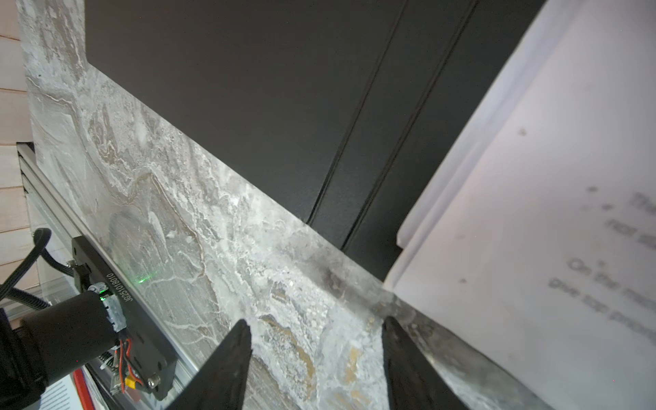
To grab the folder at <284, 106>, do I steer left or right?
Left
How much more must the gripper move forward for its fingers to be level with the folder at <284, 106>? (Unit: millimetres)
Approximately 51 mm
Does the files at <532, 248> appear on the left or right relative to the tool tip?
Right
